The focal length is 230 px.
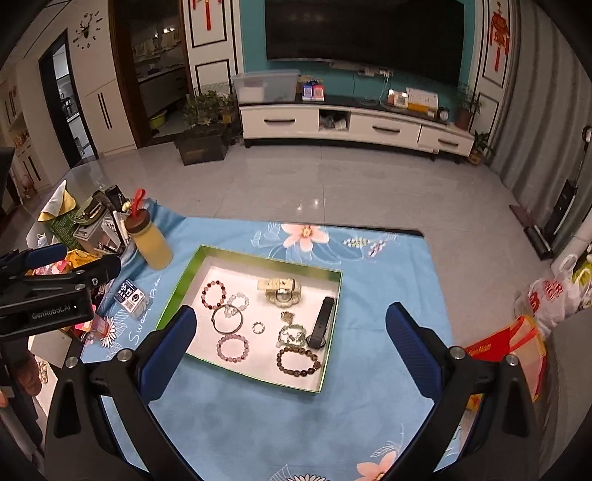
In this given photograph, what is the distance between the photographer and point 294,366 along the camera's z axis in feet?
1.095

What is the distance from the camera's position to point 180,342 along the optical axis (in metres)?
0.089

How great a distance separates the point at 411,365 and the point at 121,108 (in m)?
2.882

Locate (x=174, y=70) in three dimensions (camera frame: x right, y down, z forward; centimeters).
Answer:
(-178.9, -259.0, 237.5)

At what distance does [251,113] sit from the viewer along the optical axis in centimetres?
150.1

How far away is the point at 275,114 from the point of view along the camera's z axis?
1513 millimetres

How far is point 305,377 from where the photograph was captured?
32.0 centimetres

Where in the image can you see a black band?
(321, 328)

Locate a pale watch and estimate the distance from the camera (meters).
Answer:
(280,291), 0.375 meters

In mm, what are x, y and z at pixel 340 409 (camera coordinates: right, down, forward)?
(76, 268, 282)

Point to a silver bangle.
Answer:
(226, 319)

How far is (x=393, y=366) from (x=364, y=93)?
1.985m

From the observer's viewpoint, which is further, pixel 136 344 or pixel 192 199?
pixel 192 199

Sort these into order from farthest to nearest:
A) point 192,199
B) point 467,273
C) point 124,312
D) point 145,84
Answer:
point 145,84 > point 192,199 > point 467,273 > point 124,312

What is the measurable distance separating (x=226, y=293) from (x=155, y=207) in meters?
0.277

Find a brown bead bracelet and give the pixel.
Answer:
[298, 362]

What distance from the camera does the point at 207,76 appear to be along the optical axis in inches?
58.54

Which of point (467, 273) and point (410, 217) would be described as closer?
point (467, 273)

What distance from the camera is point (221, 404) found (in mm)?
288

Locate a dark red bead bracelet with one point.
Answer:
(214, 295)

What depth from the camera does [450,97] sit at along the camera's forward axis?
1.392m

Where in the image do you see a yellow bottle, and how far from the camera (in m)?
(151,242), 0.418 m

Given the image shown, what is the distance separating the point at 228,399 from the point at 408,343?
338 millimetres
